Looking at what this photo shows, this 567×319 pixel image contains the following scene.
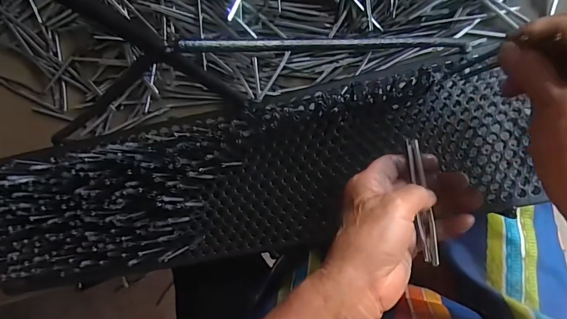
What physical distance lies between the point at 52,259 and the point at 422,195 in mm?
346

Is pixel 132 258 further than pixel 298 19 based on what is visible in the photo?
No

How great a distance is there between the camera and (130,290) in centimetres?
107.4

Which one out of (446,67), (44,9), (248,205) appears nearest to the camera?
(446,67)

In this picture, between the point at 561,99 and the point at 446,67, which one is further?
the point at 446,67

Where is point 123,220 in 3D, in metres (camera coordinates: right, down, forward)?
(-0.145, 0.056, 0.367)

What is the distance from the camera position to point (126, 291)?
107.8 cm

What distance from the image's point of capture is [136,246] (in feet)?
1.20

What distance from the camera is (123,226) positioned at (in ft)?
1.20

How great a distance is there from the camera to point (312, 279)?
0.26m

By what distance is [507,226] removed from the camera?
41.1 centimetres

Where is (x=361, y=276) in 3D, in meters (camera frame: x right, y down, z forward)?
(0.051, 0.076, 0.248)

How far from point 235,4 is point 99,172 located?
0.23m

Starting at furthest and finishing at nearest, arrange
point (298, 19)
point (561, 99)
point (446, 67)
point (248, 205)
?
point (298, 19) → point (248, 205) → point (446, 67) → point (561, 99)

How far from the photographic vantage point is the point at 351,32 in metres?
0.44

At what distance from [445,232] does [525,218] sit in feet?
0.61

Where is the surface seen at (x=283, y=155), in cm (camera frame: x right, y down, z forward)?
(0.1, -0.3, 37.8)

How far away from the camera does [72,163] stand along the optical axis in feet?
1.28

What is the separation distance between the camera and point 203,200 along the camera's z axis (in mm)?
391

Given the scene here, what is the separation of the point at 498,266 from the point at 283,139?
26.9cm

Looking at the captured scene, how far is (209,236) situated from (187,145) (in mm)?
96

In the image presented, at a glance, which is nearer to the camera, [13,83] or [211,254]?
[211,254]

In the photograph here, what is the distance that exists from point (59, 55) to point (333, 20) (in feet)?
1.18
